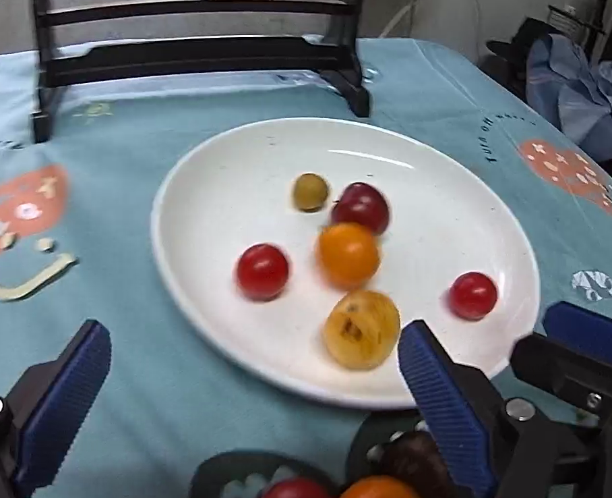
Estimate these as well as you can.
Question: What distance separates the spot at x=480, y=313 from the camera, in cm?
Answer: Approx. 23.7 cm

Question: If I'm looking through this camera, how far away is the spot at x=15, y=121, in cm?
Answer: Approx. 33.4 cm

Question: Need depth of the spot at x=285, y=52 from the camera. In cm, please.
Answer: Approx. 43.5 cm

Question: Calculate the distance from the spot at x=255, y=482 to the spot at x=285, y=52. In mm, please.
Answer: Approx. 425 mm

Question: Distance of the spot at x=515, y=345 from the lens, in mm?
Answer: Approx. 138 mm

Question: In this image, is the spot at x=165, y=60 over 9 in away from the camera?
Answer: Yes

